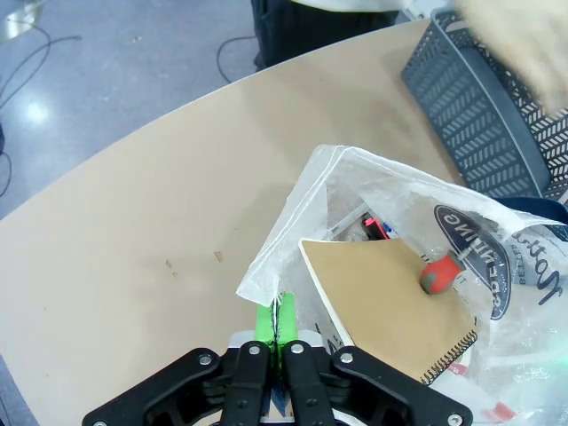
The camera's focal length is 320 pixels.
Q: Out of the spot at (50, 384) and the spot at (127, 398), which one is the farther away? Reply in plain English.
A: Seen from the camera, of the spot at (50, 384) and the spot at (127, 398) the further one is the spot at (50, 384).
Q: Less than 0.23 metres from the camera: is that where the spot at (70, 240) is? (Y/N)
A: N
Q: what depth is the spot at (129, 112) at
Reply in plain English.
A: In camera coordinates, the spot at (129, 112) has a depth of 1.34 metres.
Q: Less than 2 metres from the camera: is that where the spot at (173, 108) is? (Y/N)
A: Y
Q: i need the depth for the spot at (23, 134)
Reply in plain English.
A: Measured from the camera, the spot at (23, 134) is 1.30 metres away.
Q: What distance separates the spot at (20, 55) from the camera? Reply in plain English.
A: The camera's distance to the spot at (20, 55) comes out to 1.37 metres.
